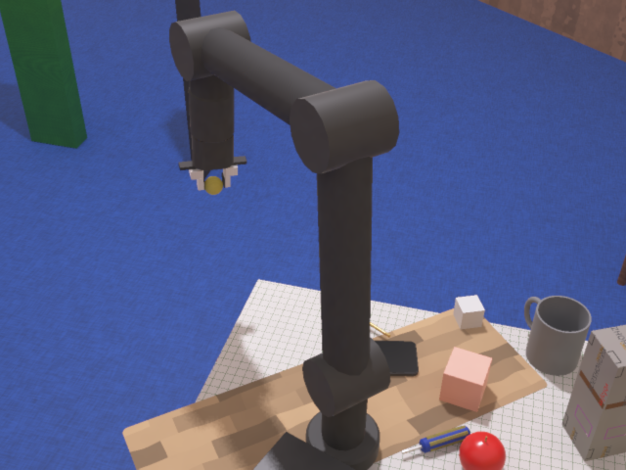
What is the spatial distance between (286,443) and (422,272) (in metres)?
1.43

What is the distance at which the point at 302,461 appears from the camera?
3.411 feet

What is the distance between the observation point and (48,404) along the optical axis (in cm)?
200.3

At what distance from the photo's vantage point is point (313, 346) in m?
1.33

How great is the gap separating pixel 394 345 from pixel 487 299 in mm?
1089

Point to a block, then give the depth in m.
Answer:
[465, 379], 1.182 m

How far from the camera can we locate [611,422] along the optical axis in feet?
3.57

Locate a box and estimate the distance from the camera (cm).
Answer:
(610, 391), 104.1 cm

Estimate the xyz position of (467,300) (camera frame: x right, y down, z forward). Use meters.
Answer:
(0.275, 0.116, 1.361)

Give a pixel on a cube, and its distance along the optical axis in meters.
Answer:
(469,311), 1.337 meters

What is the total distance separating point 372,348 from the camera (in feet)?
3.43

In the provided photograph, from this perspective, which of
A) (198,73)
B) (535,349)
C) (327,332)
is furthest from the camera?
(535,349)

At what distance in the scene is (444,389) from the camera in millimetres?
1211

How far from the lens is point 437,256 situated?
2496mm

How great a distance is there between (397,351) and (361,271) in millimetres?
413

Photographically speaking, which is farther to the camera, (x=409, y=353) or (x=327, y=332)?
(x=409, y=353)

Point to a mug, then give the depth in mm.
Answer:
[553,343], 1234 mm

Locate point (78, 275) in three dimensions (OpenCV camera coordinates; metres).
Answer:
(-0.718, 0.125, 2.405)

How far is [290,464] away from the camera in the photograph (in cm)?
103.6

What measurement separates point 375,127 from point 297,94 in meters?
0.11
